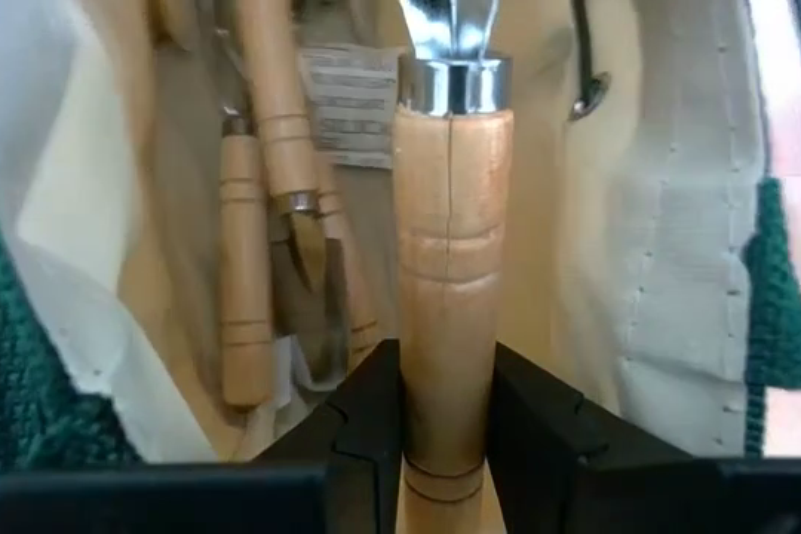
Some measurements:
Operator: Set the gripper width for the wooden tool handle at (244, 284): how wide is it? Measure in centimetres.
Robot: 1.6 centimetres
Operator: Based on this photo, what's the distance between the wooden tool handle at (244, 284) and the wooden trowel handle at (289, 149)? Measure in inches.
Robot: 1.9 inches
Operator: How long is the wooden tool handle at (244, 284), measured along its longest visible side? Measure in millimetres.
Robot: 92 millimetres
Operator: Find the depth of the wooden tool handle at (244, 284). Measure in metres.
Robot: 0.159 metres
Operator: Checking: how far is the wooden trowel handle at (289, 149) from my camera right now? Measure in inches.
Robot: 6.4 inches
